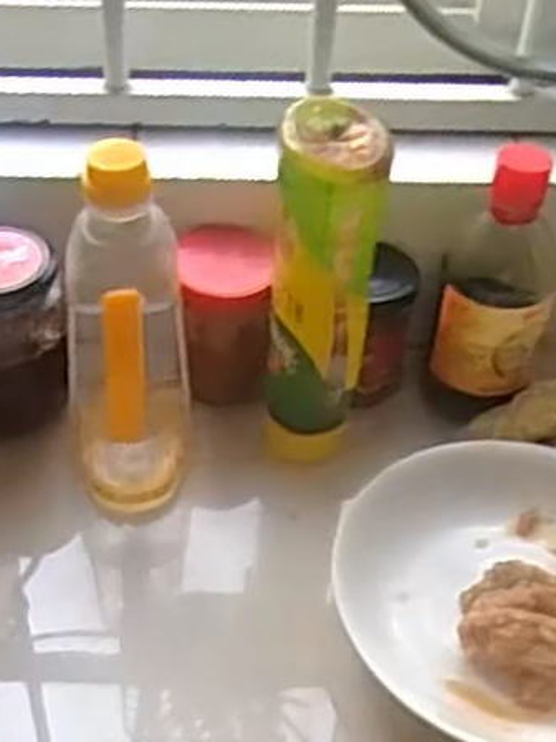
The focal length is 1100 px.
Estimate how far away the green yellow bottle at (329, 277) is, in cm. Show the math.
Opposite edges: (334, 96), (315, 460)
True size ≈ 20.9 cm
Size in pixels = √((334 - 315)² + (460 - 96)²) = 364 px
Distance from the camera = focal length × true size / size in pixels = 1100 × 20.9 / 364 = 63.2 cm
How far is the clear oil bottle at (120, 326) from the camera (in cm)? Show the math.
Opposite edges: (113, 138), (134, 517)
True size ≈ 21.3 cm
Size in pixels = √((134 - 113)² + (517 - 138)²) = 380 px
Distance from the camera = focal length × true size / size in pixels = 1100 × 21.3 / 380 = 61.7 cm
